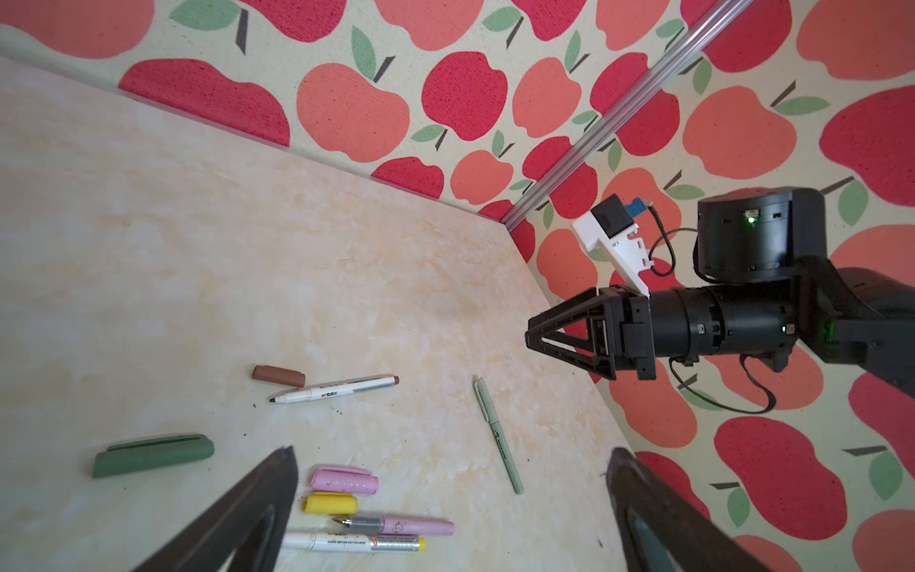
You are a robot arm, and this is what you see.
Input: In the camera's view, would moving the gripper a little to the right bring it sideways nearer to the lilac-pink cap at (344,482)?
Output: no
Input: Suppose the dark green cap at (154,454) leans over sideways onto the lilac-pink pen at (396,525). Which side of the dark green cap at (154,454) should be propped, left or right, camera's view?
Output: right
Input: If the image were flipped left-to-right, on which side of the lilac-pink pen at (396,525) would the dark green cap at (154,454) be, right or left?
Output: right
